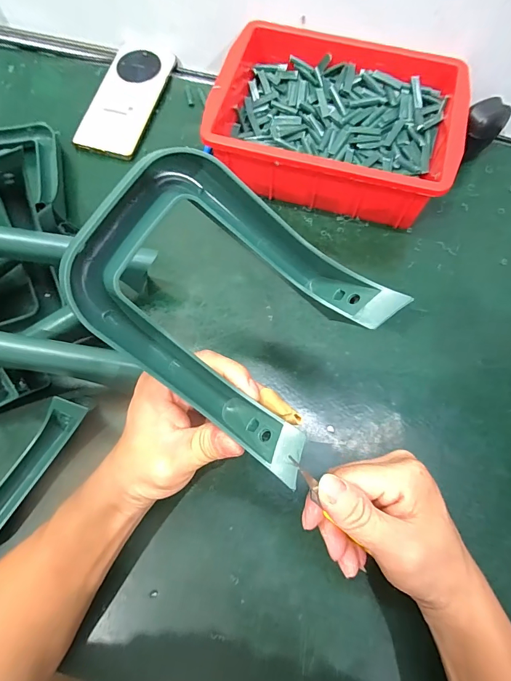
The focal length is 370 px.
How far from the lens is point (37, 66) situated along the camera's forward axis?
1.599 ft

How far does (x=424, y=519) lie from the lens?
0.211 meters

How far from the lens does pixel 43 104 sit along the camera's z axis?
0.471 meters

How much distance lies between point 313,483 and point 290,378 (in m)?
0.147

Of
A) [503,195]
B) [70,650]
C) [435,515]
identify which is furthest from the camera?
[503,195]

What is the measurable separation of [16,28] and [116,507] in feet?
2.089

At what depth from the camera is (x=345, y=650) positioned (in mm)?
282

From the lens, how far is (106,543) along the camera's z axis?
253mm

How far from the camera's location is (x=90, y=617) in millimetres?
284

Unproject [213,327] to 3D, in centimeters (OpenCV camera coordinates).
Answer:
(-4.1, -1.3, 37.1)

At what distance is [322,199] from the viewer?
1.309 ft

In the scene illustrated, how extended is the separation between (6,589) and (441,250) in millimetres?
466

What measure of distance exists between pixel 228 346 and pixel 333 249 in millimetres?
155

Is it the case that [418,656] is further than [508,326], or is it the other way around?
[508,326]

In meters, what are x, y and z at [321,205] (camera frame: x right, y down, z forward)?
(0.072, -0.147, 0.407)

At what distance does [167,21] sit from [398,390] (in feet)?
1.647

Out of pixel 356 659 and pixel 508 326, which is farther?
pixel 508 326

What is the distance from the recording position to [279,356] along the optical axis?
1.187 ft

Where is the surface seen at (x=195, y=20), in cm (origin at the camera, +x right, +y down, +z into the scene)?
(-7.3, -39.2, 45.7)

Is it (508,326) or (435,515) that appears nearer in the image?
(435,515)

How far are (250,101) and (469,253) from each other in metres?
0.300

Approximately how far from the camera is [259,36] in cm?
41.4

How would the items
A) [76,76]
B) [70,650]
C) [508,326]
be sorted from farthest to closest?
[76,76] > [508,326] > [70,650]
